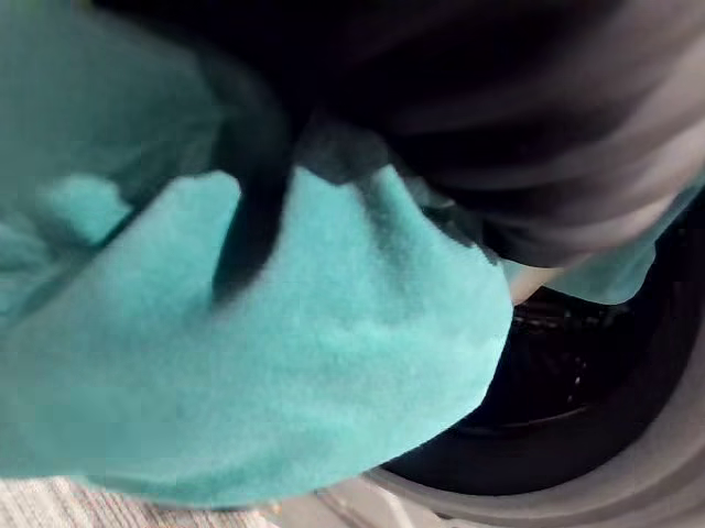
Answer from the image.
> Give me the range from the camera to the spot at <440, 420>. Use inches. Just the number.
3.1
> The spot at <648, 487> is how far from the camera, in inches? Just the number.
5.7
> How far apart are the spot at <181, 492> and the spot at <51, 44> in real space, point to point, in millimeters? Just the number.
92
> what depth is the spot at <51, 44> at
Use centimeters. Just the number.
4.7
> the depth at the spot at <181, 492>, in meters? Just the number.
0.080
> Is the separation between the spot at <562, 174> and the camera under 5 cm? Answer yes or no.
No
